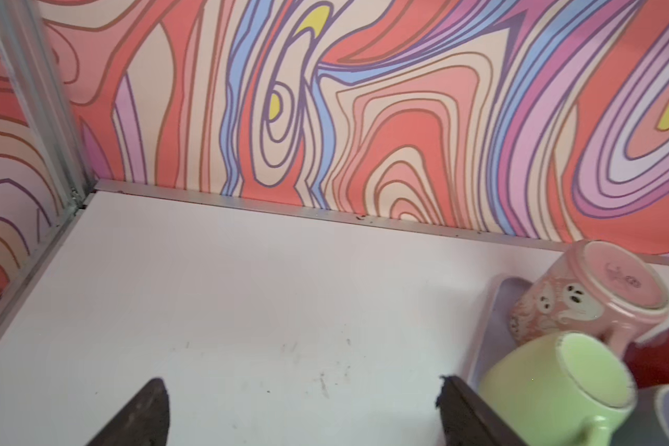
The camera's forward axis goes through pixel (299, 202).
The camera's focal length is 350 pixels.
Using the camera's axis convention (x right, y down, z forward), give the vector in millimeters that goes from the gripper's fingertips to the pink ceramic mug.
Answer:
(263, 26, 214)
